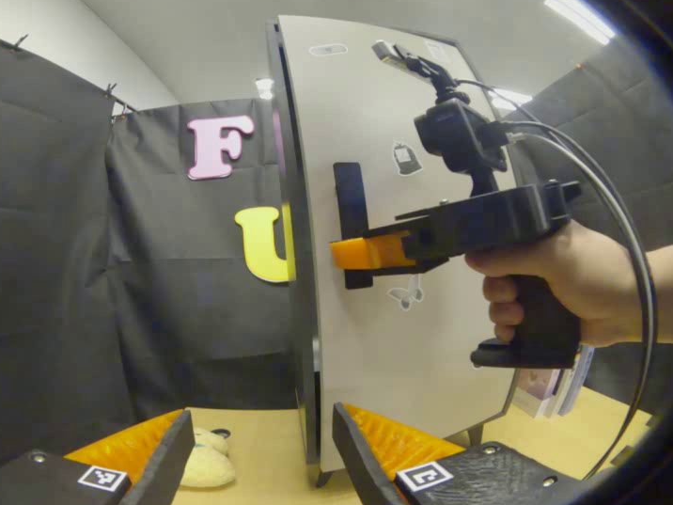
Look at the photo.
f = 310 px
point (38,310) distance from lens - 52.4 centimetres.
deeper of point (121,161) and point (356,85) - Point (121,161).
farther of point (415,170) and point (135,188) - Point (135,188).
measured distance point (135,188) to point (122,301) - 51.0 centimetres.
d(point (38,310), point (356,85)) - 101.7 centimetres.
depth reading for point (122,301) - 88.5 centimetres.
